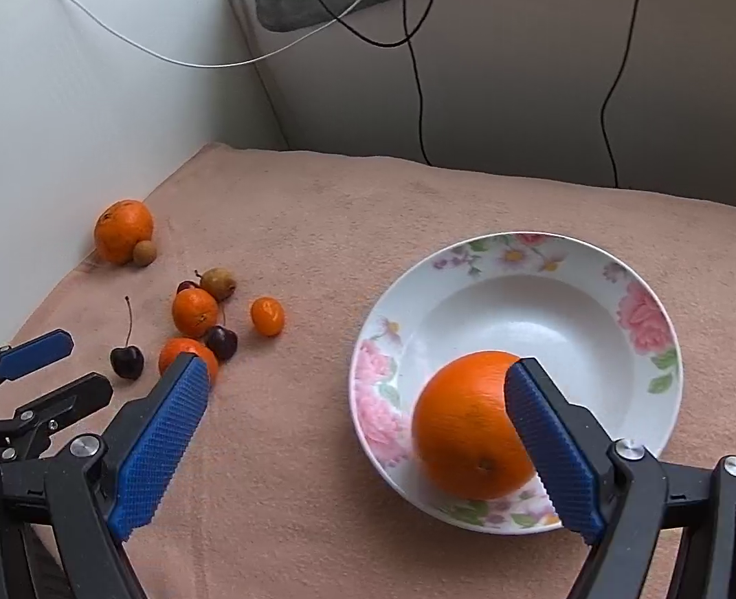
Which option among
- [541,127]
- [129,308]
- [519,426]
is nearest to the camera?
[519,426]

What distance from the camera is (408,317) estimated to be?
252 millimetres

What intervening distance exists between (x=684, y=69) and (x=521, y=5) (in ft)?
0.595

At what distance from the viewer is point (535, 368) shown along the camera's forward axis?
106 mm

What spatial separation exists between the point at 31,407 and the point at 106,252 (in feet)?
0.924

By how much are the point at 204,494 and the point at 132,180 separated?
1.300 ft

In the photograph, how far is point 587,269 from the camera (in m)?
0.233

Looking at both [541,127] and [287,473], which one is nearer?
[287,473]

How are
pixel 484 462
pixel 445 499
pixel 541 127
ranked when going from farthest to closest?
1. pixel 541 127
2. pixel 445 499
3. pixel 484 462

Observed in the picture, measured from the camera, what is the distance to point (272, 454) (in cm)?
23.6

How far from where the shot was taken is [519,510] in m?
0.165

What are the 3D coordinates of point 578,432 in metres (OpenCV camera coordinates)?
(0.045, 0.030, 0.081)

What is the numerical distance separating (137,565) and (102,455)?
20.7 cm

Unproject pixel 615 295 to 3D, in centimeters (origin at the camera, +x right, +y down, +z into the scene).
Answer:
(14.5, 0.1, 21.8)

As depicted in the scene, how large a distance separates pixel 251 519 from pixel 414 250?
0.716ft

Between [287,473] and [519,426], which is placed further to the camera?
[287,473]

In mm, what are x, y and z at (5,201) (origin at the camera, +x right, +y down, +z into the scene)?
(-377, -87, 311)

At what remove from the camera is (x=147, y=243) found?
391mm

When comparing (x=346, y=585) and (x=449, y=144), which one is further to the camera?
(x=449, y=144)

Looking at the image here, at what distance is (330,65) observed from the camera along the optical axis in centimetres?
49.5

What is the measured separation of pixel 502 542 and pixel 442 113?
452 mm

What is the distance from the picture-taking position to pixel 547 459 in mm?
86

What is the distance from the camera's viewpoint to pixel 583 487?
0.227 feet
